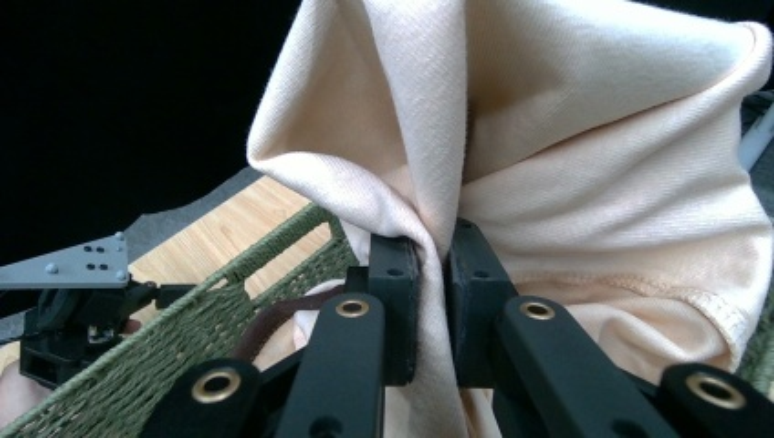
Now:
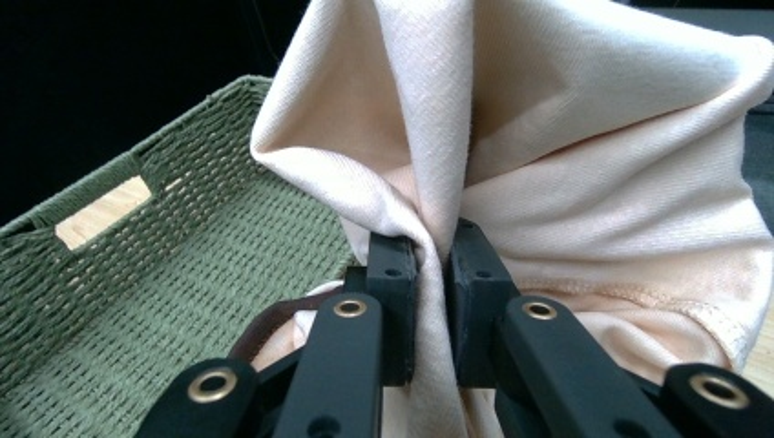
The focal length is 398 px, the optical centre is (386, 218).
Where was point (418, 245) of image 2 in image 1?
moved
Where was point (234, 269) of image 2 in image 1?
hidden
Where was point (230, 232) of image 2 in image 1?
hidden
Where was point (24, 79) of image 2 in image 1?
[167, 32]
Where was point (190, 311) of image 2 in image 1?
hidden
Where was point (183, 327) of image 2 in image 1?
hidden
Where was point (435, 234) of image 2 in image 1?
moved
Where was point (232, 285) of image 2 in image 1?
hidden
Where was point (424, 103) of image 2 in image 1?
moved
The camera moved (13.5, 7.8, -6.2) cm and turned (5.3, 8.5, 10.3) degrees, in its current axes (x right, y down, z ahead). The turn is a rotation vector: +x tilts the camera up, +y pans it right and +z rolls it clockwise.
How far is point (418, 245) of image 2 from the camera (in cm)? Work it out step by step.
Match in image 1: it moved, so can't triangulate
Depth by eye ≈ 8.3 cm
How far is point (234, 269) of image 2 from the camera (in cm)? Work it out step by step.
Match in image 1: hidden, so can't triangulate
Depth by eye ≈ 37.8 cm
